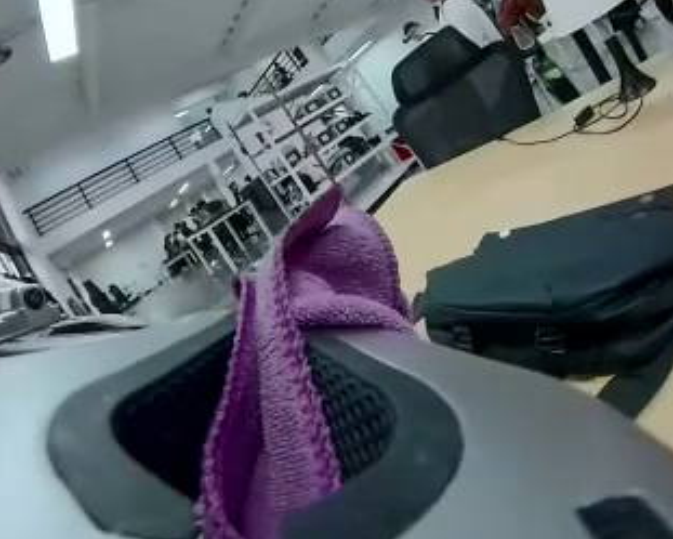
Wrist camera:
(1) Which is the closer of the two, the surface at <24, 50> or the cloth at <284, 369>?
Solution: The cloth at <284, 369>
(2) Report the point-to-point distance between the surface at <565, 120> and the cloth at <284, 369>.
Solution: 971 mm
(3) What's the distance between the surface at <130, 50> and the surface at <48, 139>?
Solution: 1409 mm
(4) Find the depth of the surface at <427, 198>.
Solution: 977 mm
